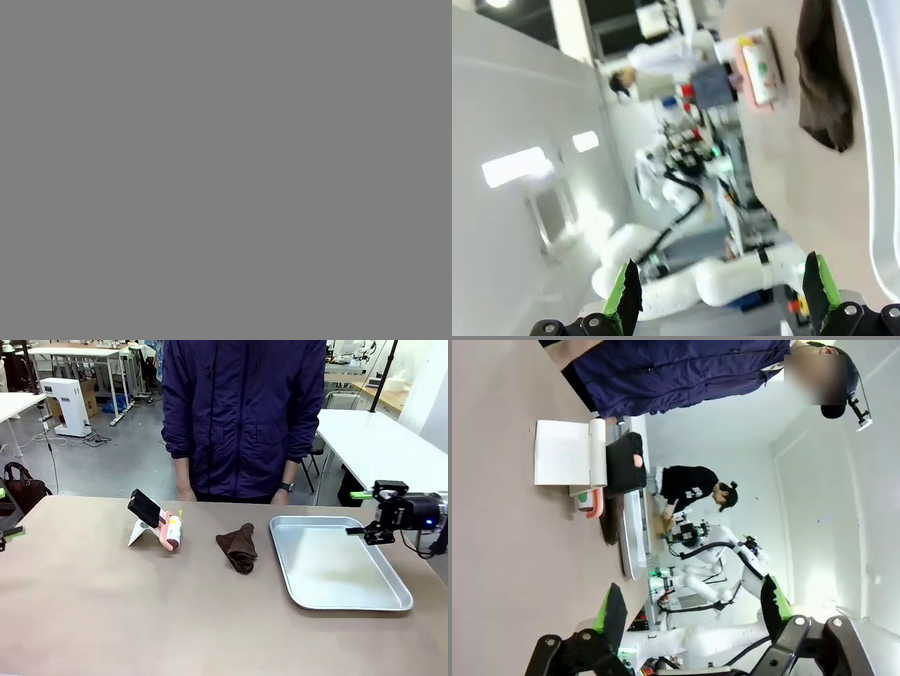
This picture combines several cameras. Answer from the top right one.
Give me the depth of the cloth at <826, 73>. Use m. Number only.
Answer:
0.316
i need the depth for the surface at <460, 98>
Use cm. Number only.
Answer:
194.7
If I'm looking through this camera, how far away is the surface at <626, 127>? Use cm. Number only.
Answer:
597.0
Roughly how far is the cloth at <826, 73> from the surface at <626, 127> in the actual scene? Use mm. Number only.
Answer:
5809
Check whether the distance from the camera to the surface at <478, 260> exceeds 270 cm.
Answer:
nope
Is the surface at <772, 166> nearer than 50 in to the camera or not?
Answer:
yep
